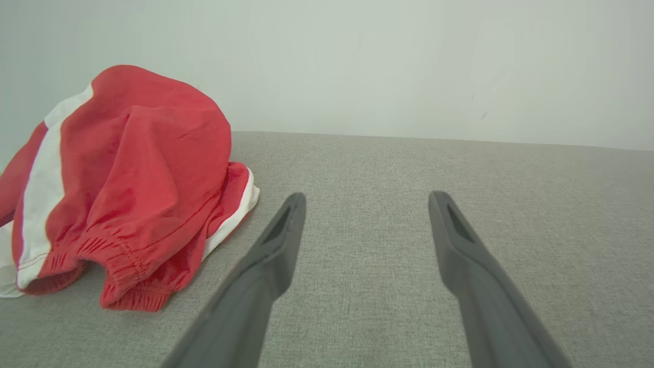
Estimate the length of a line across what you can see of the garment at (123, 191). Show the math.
Real size ≈ 21.4 cm
Endpoints: (34, 294), (207, 96)
Apparent size = √((207 - 34)² + (294 - 96)²) = 263 px
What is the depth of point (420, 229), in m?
0.28
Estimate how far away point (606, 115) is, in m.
0.64
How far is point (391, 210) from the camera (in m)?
0.30
